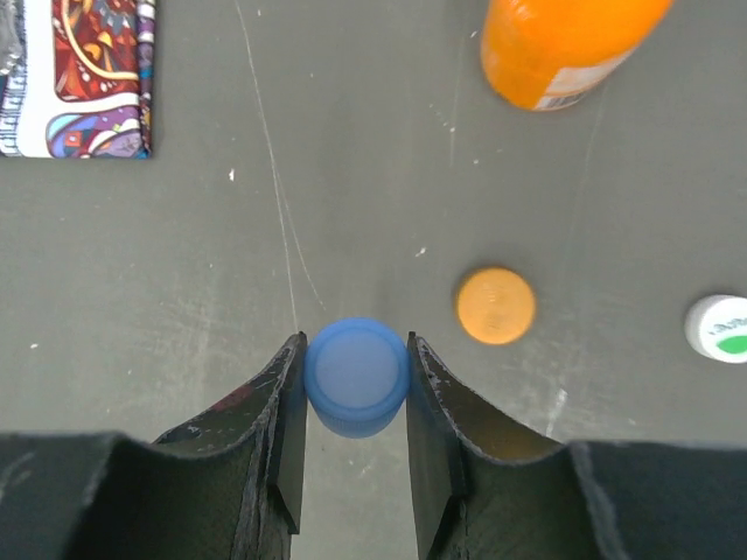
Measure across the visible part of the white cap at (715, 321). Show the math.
Real span ~ 3.1 cm
Edges: (715, 295), (715, 359)
Apparent span = 359 - 295 = 64 px
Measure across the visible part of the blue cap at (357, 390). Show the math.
Real span ~ 3.4 cm
Edges: (357, 317), (357, 438)
Apparent span = 438 - 317 = 121 px
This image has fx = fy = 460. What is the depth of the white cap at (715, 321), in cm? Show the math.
Distance from the camera = focal length * real span / apparent span = 460 * 3.1 / 64 = 22.3 cm
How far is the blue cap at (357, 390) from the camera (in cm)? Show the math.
Distance from the camera = focal length * real span / apparent span = 460 * 3.4 / 121 = 12.9 cm
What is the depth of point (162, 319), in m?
0.263
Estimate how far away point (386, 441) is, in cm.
25.0
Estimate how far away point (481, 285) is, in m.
0.231
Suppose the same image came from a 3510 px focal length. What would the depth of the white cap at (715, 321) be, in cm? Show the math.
Distance from the camera = focal length * real span / apparent span = 3510 * 3.1 / 64 = 170.0 cm
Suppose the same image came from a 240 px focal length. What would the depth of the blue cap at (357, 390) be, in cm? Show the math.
Distance from the camera = focal length * real span / apparent span = 240 * 3.4 / 121 = 6.7 cm
